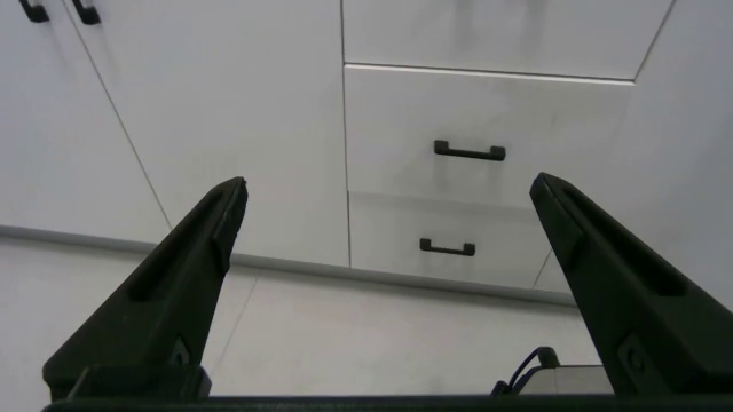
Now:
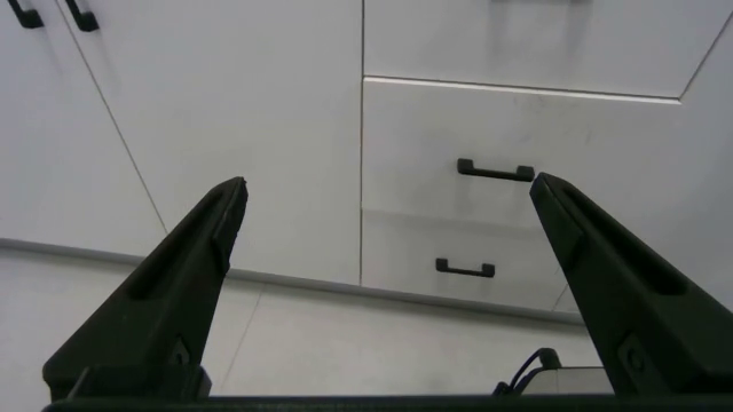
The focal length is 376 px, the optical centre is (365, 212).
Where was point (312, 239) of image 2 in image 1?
[302, 222]
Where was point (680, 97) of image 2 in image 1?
[635, 79]
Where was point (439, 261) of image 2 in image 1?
[422, 241]
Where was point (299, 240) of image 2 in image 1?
[290, 223]
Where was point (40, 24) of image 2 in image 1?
[46, 19]
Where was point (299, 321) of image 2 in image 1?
[293, 302]
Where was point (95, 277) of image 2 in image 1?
[98, 264]
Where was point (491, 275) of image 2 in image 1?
[472, 253]
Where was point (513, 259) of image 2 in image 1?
[492, 238]
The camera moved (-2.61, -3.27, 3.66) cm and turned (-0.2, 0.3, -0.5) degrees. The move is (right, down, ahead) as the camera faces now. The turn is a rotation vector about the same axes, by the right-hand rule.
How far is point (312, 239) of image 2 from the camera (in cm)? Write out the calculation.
Match in image 1: (302, 222)
Lens distortion: small
With the camera's turn undone = (302, 222) rotated by (0.2, -0.3, 0.5) degrees = (300, 220)
Parallax in y = 220 - 239 = -19 px
Pixels from centre = 220 - 212 = 8 px
Depth = (focal length × move down - pixels from centre × move ahead) / parallax = (376 × (-3.27) - 8 × 3.66) / (-19) = (-1229.52 - 29.28) / (-19) = -1258.8 / (-19) = 66.3 cm
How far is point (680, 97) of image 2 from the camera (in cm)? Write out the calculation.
Match in image 1: (635, 79)
Lens distortion: small
With the camera's turn undone = (635, 79) rotated by (0.2, -0.3, 0.5) degrees = (634, 80)
Parallax in x = 634 - 680 = -46 px
Pixels from centre = 634 - 365 = 269 px
Depth = (focal length × move right - pixels from centre × move ahead) / parallax = (376 × (-2.61) - 269 × 3.66) / (-46) = (-981.36 - 984.54) / (-46) = -1965.9 / (-46) = 42.7 cm
